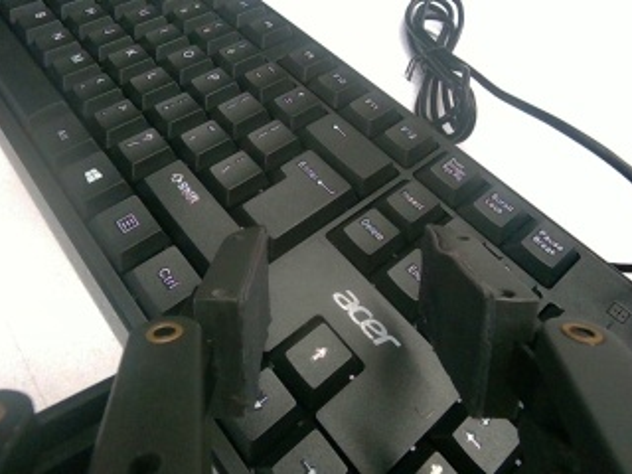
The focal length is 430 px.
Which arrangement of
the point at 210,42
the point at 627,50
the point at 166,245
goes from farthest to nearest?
1. the point at 627,50
2. the point at 210,42
3. the point at 166,245

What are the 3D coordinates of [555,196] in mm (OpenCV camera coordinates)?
(99, -17, 178)

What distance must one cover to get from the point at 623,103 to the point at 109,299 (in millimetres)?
252

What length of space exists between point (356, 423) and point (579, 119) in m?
0.188

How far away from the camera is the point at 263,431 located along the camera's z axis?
0.335 feet

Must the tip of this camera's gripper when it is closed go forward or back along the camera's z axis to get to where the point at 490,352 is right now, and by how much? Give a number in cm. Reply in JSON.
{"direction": "back", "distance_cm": 4.2}

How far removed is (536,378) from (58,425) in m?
0.071

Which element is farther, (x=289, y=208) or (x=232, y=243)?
(x=289, y=208)

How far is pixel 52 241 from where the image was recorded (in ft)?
0.478

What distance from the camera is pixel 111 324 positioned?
0.130 m

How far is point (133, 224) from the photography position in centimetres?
13.0

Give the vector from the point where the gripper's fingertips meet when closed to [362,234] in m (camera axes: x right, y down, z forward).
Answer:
(0.008, -0.007, 0.021)

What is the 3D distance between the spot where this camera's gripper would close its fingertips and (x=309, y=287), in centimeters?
1.9

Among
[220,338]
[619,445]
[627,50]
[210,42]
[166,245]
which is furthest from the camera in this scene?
[627,50]

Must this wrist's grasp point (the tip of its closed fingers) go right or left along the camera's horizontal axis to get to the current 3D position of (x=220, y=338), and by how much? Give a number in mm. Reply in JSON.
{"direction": "left", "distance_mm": 23}

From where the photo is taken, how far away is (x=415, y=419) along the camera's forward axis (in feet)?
0.359

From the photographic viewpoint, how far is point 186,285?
121 millimetres

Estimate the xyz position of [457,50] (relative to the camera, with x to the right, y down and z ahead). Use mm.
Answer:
(77, -102, 235)

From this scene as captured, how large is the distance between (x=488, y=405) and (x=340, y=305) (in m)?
0.057

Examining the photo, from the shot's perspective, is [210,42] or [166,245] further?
[210,42]

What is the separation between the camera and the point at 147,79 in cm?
16.5

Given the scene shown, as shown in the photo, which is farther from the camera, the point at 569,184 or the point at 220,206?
the point at 569,184

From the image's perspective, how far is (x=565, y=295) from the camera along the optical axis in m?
0.132

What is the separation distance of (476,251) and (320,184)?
0.070 metres

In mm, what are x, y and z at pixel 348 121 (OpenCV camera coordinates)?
(12, -45, 166)

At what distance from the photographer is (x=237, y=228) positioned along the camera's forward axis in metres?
0.132

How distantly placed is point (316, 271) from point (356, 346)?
0.025 m
